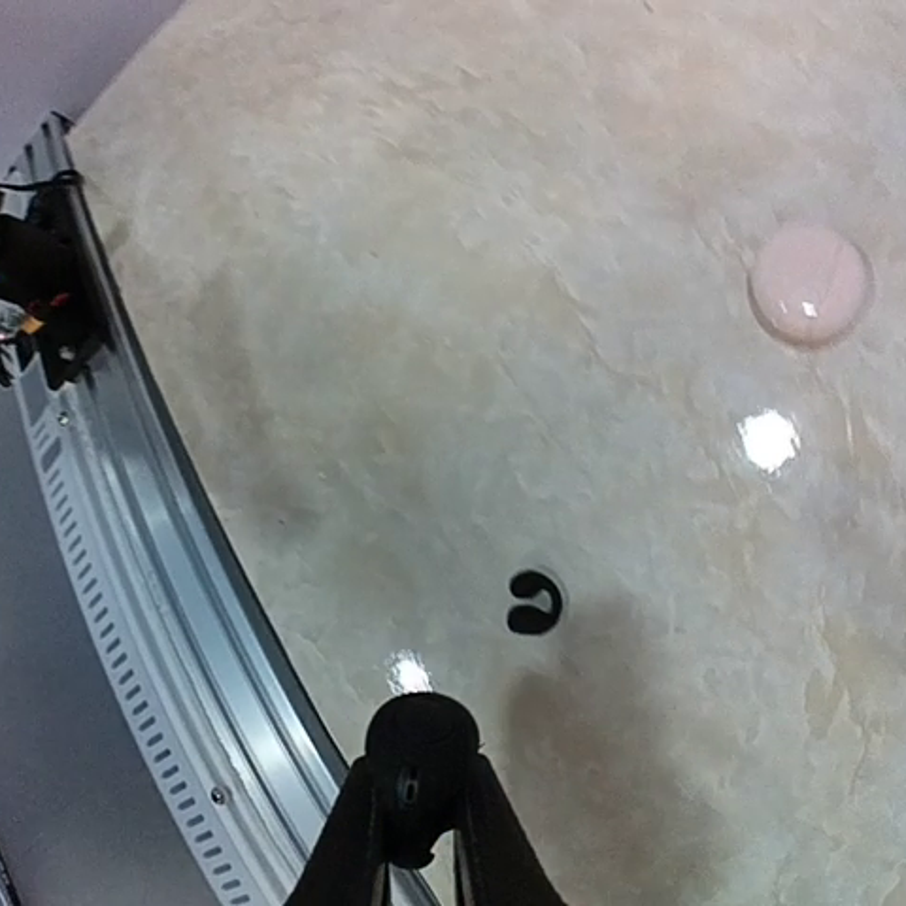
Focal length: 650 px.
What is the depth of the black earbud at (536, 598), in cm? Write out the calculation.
True size ≈ 2.6 cm
Opposite edges: (533, 635), (539, 573)
Apparent size = √((539 − 533)² + (635 − 573)²) = 62 px
Distance from the camera = focal length × true size / apparent size = 650 × 2.6 / 62 = 27.3 cm
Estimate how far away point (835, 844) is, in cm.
19.2
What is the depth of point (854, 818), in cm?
19.1
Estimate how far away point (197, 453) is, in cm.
35.6
